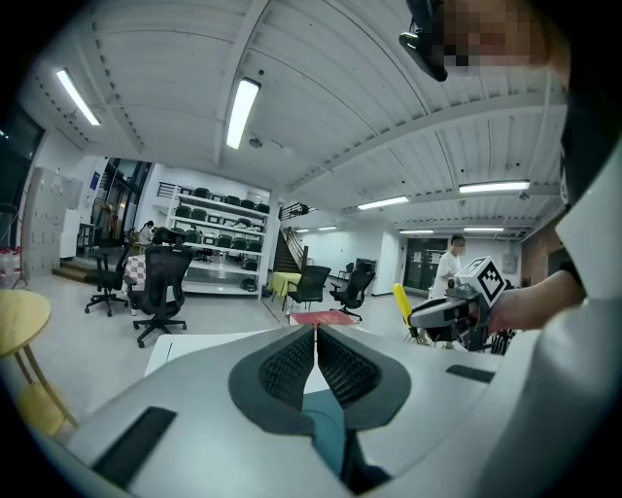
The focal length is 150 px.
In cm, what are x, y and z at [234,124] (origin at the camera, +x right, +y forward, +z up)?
(-97.0, 132.7, 155.8)

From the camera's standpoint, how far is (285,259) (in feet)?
18.109

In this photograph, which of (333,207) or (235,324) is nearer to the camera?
(235,324)

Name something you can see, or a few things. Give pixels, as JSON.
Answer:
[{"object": "teal lid", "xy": [326, 428]}]

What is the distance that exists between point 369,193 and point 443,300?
3837 mm

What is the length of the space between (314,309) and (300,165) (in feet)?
10.034

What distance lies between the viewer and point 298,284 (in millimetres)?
2189

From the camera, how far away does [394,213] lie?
440.0 cm

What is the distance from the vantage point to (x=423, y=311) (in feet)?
0.677

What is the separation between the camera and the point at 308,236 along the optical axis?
6.399 m

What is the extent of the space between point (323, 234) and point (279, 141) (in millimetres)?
4271

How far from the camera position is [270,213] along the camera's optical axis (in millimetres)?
3520

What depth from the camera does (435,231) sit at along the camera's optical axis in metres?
4.366

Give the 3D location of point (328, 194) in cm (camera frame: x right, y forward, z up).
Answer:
(41.7, 395.5, 164.3)

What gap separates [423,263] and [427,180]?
3.534m

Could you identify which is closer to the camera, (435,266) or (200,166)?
(200,166)

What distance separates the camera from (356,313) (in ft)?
10.314
